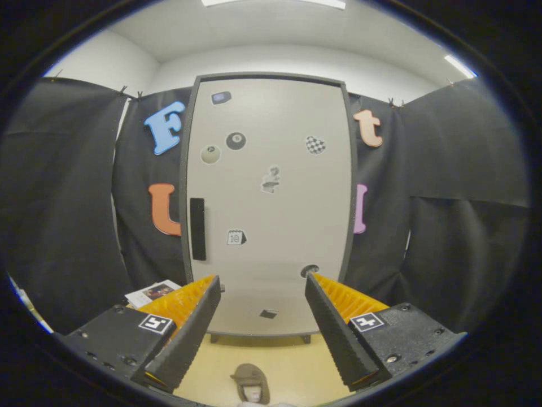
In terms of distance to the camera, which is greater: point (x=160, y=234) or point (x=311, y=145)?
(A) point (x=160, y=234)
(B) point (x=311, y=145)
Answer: (A)
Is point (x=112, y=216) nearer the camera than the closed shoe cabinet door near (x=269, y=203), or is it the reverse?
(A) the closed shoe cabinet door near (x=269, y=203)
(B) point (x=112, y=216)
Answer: (A)
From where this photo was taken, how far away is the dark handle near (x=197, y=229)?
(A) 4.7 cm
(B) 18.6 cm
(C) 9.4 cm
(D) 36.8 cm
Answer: (D)
